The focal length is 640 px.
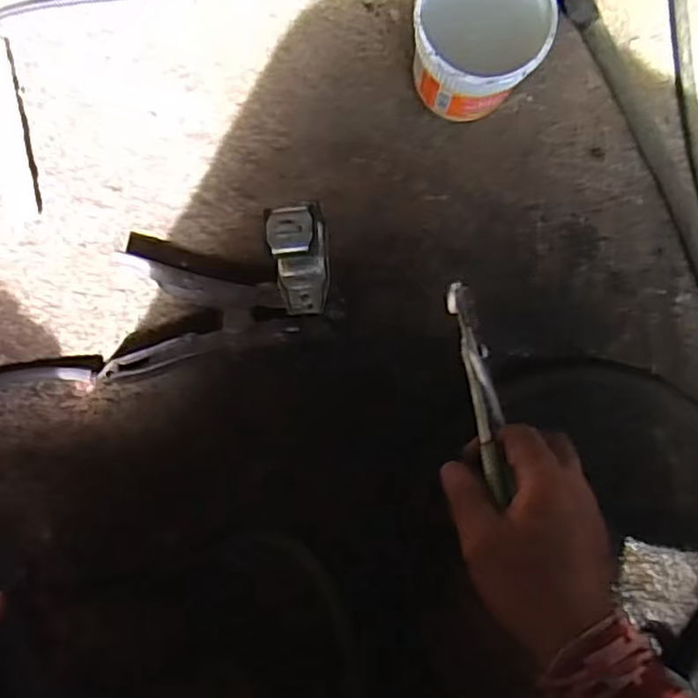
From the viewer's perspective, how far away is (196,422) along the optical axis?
18.95 inches

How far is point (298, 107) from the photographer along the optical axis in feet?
1.74

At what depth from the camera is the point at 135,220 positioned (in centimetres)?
50.8

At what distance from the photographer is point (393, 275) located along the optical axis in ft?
1.71

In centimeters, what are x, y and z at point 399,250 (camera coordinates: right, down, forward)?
(4.0, -7.6, 52.2)

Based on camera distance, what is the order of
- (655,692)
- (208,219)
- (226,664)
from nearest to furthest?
(655,692), (226,664), (208,219)

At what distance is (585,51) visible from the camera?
0.54 meters

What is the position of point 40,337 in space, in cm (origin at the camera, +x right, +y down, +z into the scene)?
(-23.8, -0.8, 49.1)

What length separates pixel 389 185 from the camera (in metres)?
0.53

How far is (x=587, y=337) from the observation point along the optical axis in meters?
0.52

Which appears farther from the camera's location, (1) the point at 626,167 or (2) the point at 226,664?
(1) the point at 626,167

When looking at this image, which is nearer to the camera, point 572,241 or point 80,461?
point 80,461

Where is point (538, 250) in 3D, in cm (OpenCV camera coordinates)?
(15.0, -7.6, 52.5)

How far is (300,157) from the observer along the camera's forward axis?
52.4cm

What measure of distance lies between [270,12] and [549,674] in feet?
1.67

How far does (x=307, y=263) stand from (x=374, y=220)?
0.515 feet

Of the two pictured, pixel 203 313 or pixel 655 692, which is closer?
pixel 655 692

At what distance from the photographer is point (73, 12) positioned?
528 millimetres

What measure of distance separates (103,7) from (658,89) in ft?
1.46

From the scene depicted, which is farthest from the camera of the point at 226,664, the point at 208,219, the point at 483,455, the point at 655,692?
the point at 208,219

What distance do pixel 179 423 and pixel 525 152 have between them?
0.35 metres

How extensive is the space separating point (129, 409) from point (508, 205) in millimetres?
335

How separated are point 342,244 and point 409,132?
0.338ft
